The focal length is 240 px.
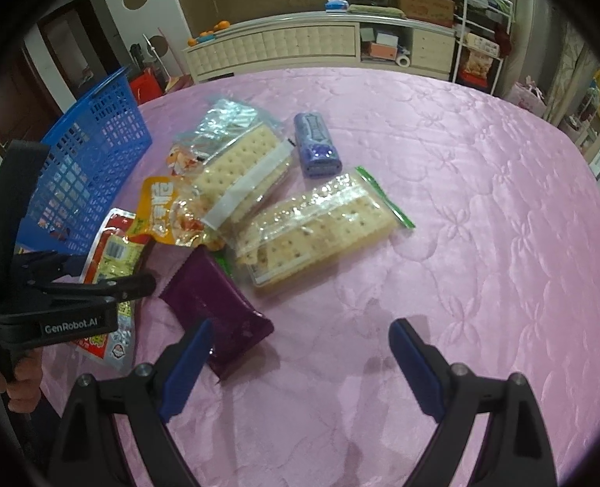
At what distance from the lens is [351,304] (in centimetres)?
14.4

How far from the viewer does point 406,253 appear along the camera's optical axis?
15.5 cm

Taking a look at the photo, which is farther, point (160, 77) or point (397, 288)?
point (160, 77)

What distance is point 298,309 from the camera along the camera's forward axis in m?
0.147

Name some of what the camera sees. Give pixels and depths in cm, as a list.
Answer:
- crackers [319, 231]: 15.5 cm
- red pouch [113, 255]: 14.7 cm
- purple packet [218, 313]: 12.7 cm

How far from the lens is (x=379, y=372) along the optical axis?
12.1 centimetres

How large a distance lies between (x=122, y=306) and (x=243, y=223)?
116 millimetres

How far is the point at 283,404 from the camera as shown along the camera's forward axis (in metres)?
0.119

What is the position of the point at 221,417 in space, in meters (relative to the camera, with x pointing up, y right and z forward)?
(-0.110, -0.051, 0.117)

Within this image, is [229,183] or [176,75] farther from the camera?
[176,75]

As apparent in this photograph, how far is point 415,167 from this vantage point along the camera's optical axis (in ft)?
0.629

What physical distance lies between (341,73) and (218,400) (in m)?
0.423

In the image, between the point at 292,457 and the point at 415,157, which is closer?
the point at 292,457

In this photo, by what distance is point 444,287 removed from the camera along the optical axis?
0.139m

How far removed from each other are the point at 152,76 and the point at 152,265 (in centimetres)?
199.3

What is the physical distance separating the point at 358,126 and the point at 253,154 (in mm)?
128

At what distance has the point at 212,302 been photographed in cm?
13.0

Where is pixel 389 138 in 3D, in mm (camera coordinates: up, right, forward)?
(107, 90, 214)
